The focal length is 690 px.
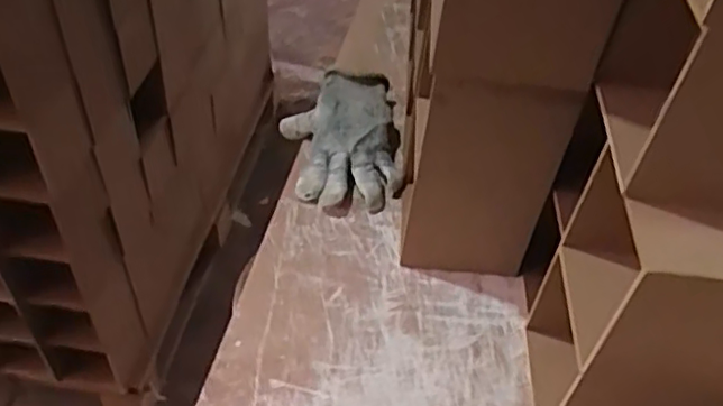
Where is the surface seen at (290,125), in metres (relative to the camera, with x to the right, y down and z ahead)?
(-0.076, -0.083, 0.743)

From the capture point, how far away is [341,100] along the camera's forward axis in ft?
2.478

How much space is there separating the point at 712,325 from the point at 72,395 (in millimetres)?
1200

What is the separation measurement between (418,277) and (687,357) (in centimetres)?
25.4

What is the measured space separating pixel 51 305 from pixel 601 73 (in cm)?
85.6

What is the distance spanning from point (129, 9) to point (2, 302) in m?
0.472

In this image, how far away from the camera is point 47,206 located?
883 mm

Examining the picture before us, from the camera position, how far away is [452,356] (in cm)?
57.4

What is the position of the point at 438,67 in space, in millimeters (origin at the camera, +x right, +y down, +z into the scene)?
(51, -89, 458)

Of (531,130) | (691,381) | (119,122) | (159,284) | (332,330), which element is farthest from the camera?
(159,284)

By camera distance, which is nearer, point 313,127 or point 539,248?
point 539,248

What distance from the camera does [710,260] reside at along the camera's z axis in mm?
370

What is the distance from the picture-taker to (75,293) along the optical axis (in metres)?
0.984

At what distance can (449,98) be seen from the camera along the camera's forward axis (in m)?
0.483

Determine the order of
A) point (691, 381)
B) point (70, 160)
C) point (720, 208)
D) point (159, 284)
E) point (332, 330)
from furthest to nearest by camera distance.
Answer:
point (159, 284)
point (70, 160)
point (332, 330)
point (691, 381)
point (720, 208)

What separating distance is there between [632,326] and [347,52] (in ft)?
2.005

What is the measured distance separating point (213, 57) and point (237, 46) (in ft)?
0.350

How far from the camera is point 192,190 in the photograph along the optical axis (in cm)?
127.2

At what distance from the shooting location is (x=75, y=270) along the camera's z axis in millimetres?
964

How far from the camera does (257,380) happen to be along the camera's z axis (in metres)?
0.548

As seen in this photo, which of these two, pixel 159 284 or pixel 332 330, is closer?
pixel 332 330

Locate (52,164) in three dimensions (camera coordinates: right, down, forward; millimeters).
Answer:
(-381, -48, 855)

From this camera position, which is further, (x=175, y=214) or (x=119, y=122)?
(x=175, y=214)
